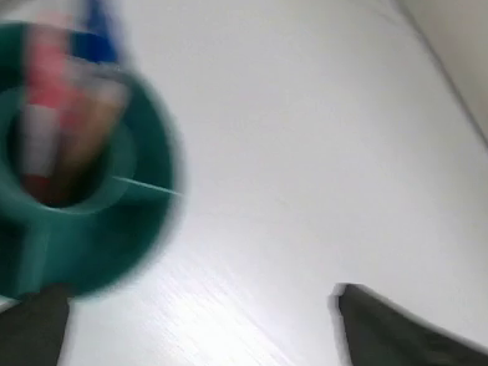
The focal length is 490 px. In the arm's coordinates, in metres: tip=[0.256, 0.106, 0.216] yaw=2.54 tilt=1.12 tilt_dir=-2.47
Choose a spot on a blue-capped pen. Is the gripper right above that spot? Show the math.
Blue-capped pen: pixel (96, 21)
Spot straight below the gripper: (89, 302)
Offset right in the image ≈ -0.015 m
Offset up in the image ≈ 0.132 m
Image right, in the arm's axes = (cos(yaw), sin(yaw)) = (cos(2.54), sin(2.54)) = (-0.824, 0.566)
Image up, in the arm's axes = (-sin(yaw), cos(yaw)) = (-0.566, -0.824)
Move = offset right × image right + offset up × image up = -0.015 × (-0.824, 0.566) + 0.132 × (-0.566, -0.824) = (-0.062, -0.117) m
New position = tip + move = (0.256, 0.106) + (-0.062, -0.117) = (0.194, -0.011) m
Distance to move = √((-0.062)² + (-0.117)²) = 0.132 m
Lined up (within 0.02 m)? 0.132 ≥ 0.02, so no
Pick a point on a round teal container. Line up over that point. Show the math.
Round teal container: pixel (133, 201)
Spot straight below the gripper: (89, 302)
Offset right in the image ≈ 0.025 m
Offset up in the image ≈ 0.059 m
Image right, in the arm's axes = (cos(yaw), sin(yaw)) = (cos(2.54), sin(2.54)) = (-0.824, 0.566)
Image up, in the arm's axes = (-sin(yaw), cos(yaw)) = (-0.566, -0.824)
Move = offset right × image right + offset up × image up = 0.025 × (-0.824, 0.566) + 0.059 × (-0.566, -0.824) = (-0.054, -0.034) m
New position = tip + move = (0.256, 0.106) + (-0.054, -0.034) = (0.202, 0.072) m
Distance to move = √((-0.054)² + (-0.034)²) = 0.064 m
Lined up before the move (within 0.02 m)? 0.064 ≥ 0.02, so no
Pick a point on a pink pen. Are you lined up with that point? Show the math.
Pink pen: pixel (46, 84)
Spot straight below the gripper: (89, 302)
Offset right in the image ≈ -0.034 m
Offset up in the image ≈ 0.098 m
Image right, in the arm's axes = (cos(yaw), sin(yaw)) = (cos(2.54), sin(2.54)) = (-0.824, 0.566)
Image up, in the arm's axes = (-sin(yaw), cos(yaw)) = (-0.566, -0.824)
Move = offset right × image right + offset up × image up = -0.034 × (-0.824, 0.566) + 0.098 × (-0.566, -0.824) = (-0.027, -0.100) m
New position = tip + move = (0.256, 0.106) + (-0.027, -0.100) = (0.229, 0.006) m
Distance to move = √((-0.027)² + (-0.100)²) = 0.104 m
Lined up (within 0.02 m)? 0.104 ≥ 0.02, so no
